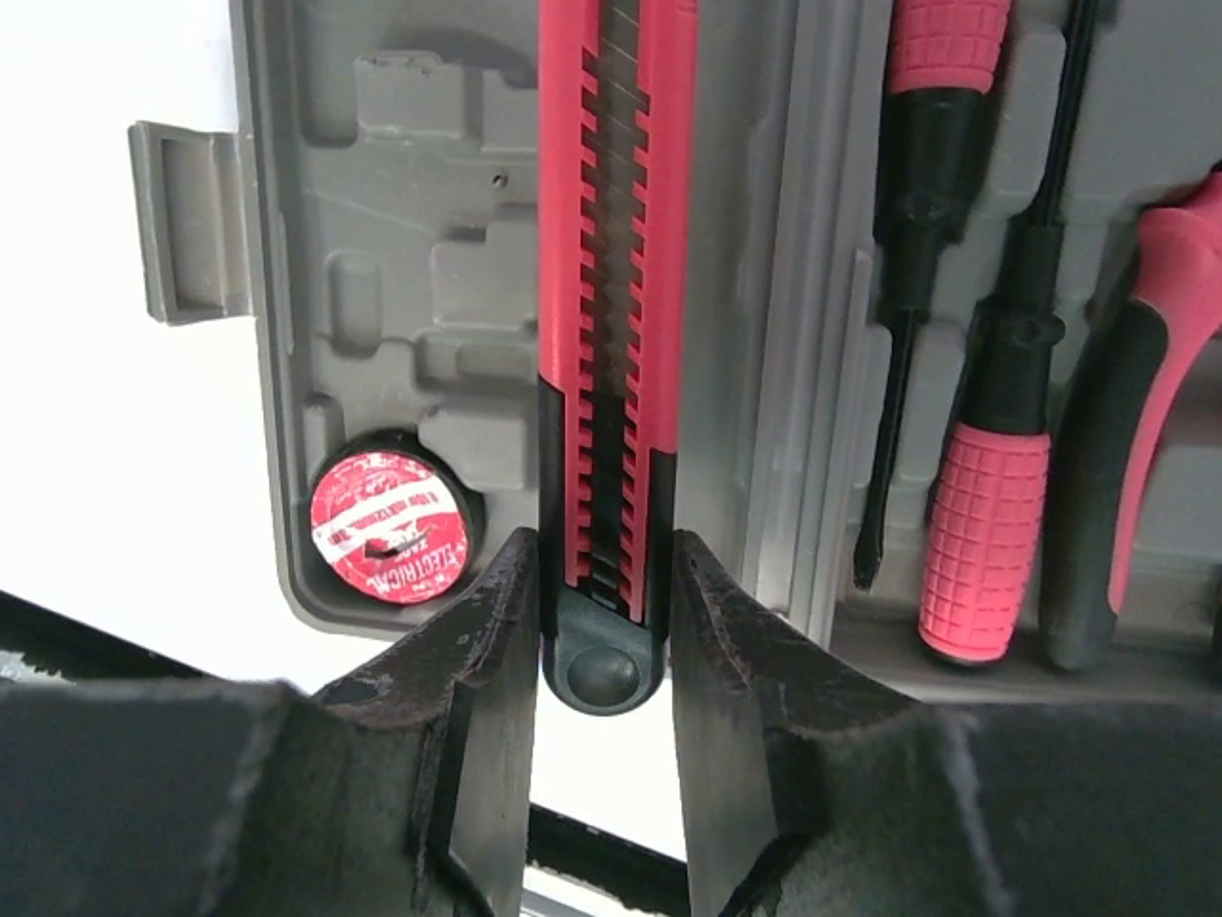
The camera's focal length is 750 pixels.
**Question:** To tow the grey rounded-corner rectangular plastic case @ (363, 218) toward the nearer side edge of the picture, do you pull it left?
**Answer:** Yes.

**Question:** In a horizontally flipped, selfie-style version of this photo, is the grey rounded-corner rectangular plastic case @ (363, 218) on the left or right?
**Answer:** Right.

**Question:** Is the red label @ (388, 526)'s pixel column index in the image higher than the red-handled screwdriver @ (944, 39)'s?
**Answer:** No.

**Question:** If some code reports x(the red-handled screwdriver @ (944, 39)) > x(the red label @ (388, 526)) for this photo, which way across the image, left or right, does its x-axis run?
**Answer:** Right.

